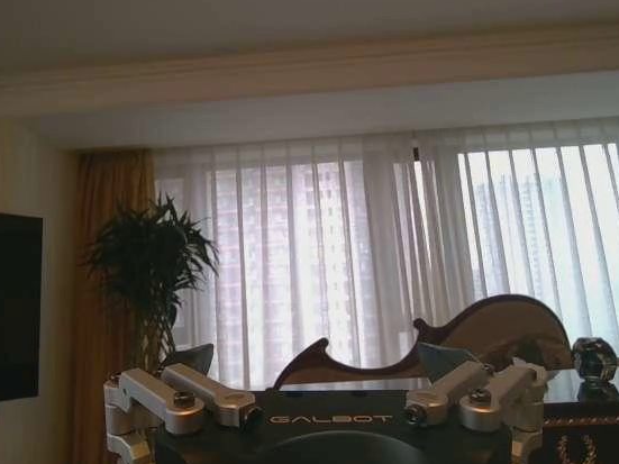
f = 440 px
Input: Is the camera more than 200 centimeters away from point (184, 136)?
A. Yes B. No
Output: A
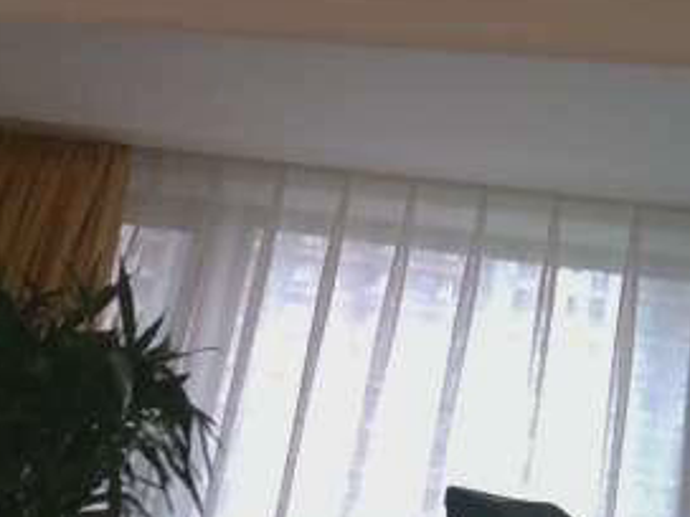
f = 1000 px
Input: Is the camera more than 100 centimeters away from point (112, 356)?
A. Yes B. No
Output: A
